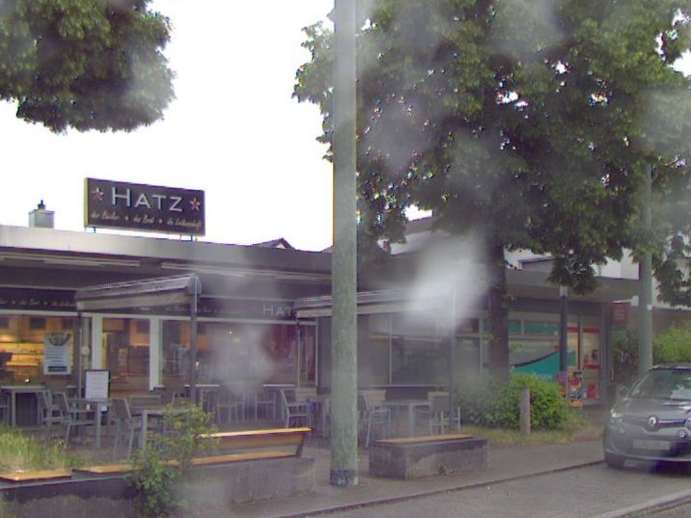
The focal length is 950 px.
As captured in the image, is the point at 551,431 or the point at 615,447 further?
the point at 551,431

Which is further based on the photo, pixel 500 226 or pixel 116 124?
pixel 500 226

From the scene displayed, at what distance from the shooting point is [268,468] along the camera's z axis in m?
10.2

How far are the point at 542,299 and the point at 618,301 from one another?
9.31ft

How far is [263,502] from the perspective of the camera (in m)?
9.71

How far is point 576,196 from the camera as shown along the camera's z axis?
19587 mm

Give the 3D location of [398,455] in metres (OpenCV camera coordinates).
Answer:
(0.67, 2.44, 12.14)

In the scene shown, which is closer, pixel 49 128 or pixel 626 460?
pixel 626 460

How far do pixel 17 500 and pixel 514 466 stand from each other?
7235 mm

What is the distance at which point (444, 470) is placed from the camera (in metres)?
12.4

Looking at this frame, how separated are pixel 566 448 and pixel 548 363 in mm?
9777

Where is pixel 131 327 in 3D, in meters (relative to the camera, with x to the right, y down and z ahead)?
(-6.29, 1.95, 27.55)

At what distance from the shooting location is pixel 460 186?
789 inches

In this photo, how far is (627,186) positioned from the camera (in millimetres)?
21414

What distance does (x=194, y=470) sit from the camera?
929 centimetres

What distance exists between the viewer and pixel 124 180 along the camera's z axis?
804 inches

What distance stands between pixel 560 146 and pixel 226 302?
859cm

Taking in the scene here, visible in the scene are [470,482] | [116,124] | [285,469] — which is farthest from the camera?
[116,124]

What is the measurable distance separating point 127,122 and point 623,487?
821cm

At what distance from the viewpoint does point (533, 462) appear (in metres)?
13.4

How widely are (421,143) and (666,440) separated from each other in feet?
24.5

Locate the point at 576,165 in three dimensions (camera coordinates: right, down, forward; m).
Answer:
(4.74, -1.83, 20.24)

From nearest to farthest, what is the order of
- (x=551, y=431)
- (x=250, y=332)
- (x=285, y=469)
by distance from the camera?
(x=285, y=469), (x=551, y=431), (x=250, y=332)
